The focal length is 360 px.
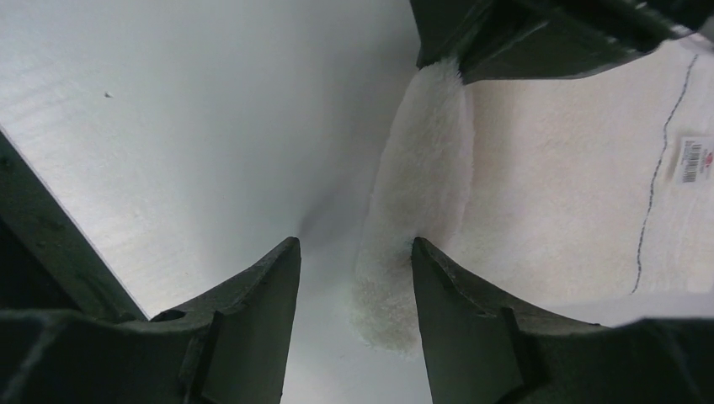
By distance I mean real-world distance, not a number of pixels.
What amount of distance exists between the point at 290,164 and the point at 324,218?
29 millimetres

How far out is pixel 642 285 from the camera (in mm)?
248

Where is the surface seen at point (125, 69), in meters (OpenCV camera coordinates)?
(-0.079, -0.045, 0.122)

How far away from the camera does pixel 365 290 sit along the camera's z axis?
0.566ft

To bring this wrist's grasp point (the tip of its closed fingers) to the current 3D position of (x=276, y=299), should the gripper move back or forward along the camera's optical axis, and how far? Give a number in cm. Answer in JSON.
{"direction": "back", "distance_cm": 4.9}

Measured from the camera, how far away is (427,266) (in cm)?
11.5

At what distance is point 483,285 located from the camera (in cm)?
9.4

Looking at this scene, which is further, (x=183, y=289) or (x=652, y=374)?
(x=183, y=289)

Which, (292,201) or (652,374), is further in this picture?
(292,201)

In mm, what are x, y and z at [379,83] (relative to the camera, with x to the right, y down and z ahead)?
(8, -50, 154)

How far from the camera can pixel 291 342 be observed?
0.563 feet

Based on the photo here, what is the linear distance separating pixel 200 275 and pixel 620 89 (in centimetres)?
22.7

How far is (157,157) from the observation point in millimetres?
132

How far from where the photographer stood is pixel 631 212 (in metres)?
0.22

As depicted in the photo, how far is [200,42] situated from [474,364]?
5.16 inches

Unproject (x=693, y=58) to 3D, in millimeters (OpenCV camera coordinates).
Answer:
(187, -81, 202)

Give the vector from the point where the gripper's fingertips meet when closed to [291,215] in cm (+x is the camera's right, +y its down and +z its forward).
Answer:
(-2.8, -1.1, 0.6)

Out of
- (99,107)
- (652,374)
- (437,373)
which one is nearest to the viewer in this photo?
(652,374)

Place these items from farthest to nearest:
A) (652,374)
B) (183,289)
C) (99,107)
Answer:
(183,289)
(99,107)
(652,374)

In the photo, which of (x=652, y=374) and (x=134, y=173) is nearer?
(x=652, y=374)

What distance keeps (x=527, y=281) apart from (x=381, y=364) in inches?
3.66

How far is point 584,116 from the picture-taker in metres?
0.19

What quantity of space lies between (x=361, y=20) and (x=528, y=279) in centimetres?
16.1

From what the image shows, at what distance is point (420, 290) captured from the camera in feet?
0.41

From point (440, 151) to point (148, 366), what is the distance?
0.12 m

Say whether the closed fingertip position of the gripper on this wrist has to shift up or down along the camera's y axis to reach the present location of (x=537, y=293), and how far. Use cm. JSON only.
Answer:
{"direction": "down", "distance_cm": 3.6}

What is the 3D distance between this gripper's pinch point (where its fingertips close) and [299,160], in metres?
0.04
